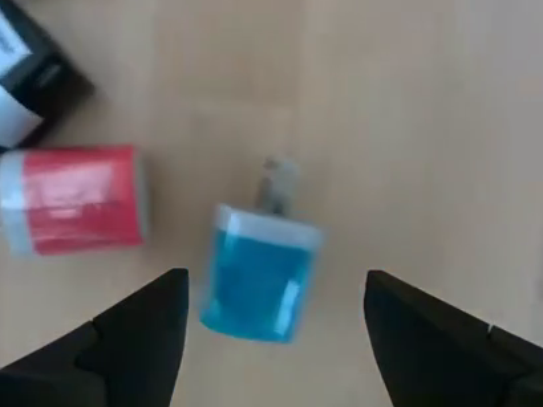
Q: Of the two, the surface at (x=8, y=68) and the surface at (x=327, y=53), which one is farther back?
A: the surface at (x=327, y=53)
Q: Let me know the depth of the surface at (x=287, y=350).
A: roughly 15.0 cm
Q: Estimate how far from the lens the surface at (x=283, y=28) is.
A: roughly 14.2 cm
